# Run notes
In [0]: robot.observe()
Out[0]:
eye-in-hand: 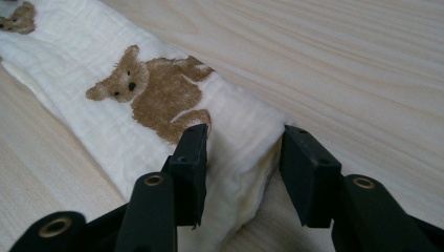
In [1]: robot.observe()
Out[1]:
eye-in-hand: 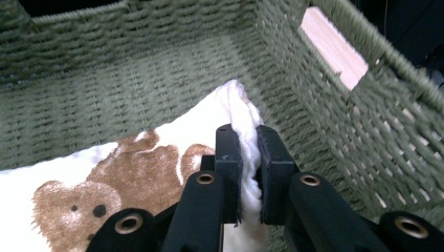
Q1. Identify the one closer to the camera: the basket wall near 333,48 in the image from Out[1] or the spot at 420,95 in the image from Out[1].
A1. the spot at 420,95 in the image from Out[1]

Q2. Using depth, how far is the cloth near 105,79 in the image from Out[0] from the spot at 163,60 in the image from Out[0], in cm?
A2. about 3.7 cm

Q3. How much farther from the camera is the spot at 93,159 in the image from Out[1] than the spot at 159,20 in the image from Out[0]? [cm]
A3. 2.8 cm

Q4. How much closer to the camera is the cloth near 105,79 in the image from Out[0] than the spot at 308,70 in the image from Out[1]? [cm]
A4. 8.4 cm

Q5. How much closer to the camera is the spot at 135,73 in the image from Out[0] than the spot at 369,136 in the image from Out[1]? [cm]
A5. 4.0 cm

